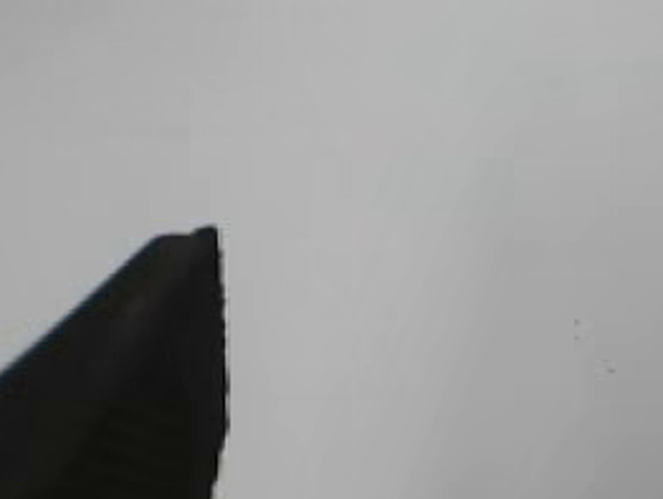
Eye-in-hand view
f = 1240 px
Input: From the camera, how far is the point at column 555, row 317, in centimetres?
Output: 34 cm
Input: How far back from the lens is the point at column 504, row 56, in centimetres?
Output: 38 cm
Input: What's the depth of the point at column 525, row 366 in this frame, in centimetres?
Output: 34 cm
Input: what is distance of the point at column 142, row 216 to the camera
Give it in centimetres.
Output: 37 cm
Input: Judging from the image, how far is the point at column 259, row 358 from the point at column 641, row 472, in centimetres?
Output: 11 cm
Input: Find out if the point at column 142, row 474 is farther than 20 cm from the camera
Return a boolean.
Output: false
